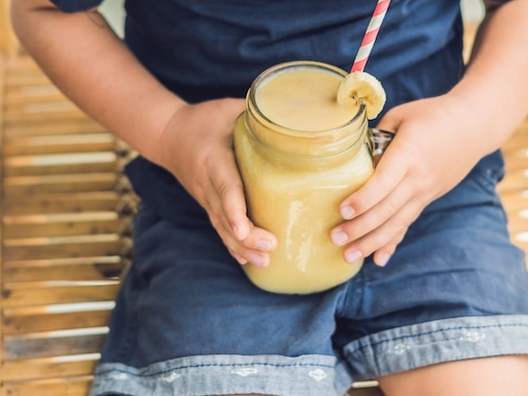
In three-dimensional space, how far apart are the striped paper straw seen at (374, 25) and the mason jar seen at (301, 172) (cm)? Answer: About 9.0 cm, straight-line.
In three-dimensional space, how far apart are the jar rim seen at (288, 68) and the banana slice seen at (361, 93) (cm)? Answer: About 5.3 cm, straight-line.
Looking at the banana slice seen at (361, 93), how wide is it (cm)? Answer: That'd be about 2.6 cm.
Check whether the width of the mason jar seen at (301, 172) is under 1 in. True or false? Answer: false
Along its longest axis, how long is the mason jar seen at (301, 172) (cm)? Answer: Approximately 12.7 cm.
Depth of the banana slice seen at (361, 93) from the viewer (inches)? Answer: Roughly 31.6 in from the viewpoint.
